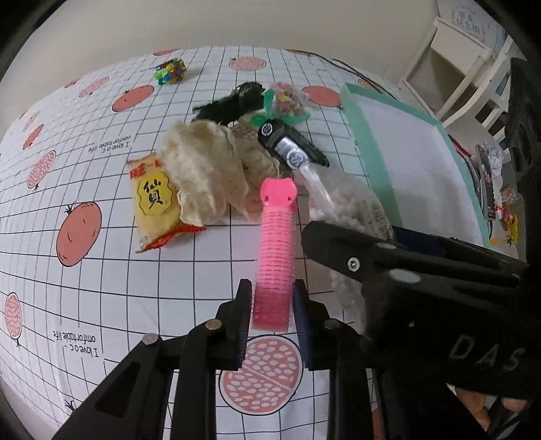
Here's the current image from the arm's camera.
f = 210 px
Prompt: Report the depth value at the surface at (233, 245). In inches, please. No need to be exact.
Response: Somewhere near 6 in.

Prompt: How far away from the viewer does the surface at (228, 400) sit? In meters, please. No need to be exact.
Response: Maybe 0.11 m.

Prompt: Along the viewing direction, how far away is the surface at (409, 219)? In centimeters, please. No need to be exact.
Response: I'd say 19 cm.

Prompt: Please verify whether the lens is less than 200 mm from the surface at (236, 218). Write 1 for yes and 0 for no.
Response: 1

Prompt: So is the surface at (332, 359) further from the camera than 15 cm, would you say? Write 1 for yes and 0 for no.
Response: 0

